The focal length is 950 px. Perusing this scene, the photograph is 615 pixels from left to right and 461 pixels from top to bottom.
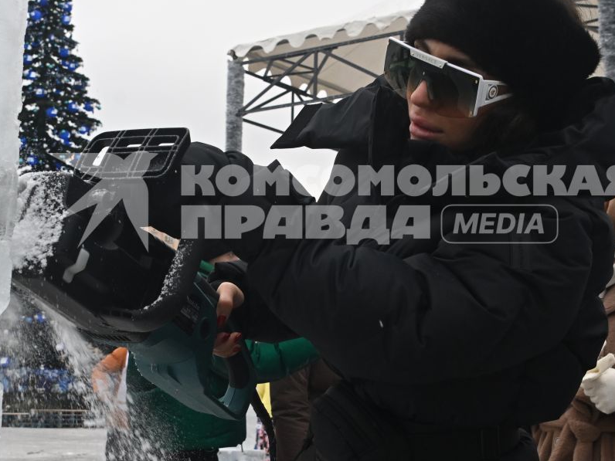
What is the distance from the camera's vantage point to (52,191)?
148 centimetres

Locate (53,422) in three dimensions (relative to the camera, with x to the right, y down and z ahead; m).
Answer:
(-4.74, 3.59, 18.09)

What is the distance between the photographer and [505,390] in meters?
1.47

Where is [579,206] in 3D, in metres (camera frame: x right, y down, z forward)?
(0.43, -0.04, 1.48)

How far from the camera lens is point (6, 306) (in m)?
1.36

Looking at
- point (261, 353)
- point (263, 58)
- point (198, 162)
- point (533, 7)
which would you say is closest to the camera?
point (198, 162)

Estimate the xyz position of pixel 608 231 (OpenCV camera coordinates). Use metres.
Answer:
(0.50, 0.00, 1.55)

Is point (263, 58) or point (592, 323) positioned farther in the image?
point (263, 58)

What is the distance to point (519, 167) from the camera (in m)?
1.44

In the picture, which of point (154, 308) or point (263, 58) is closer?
point (154, 308)

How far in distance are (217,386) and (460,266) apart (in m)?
0.84

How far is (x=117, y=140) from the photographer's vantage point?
1.50m

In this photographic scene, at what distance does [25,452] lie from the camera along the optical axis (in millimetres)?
12570

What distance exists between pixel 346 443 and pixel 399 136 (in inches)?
22.2

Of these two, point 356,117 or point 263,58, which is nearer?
point 356,117

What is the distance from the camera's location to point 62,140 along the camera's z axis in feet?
41.1

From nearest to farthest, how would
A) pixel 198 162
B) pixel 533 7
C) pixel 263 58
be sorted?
pixel 198 162 < pixel 533 7 < pixel 263 58

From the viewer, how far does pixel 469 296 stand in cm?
136

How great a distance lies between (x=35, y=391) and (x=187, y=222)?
12.2 feet

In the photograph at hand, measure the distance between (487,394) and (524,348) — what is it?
10 cm

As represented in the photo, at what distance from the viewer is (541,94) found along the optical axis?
1641mm

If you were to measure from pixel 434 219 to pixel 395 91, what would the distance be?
0.28 metres

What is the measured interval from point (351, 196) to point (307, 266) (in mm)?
293
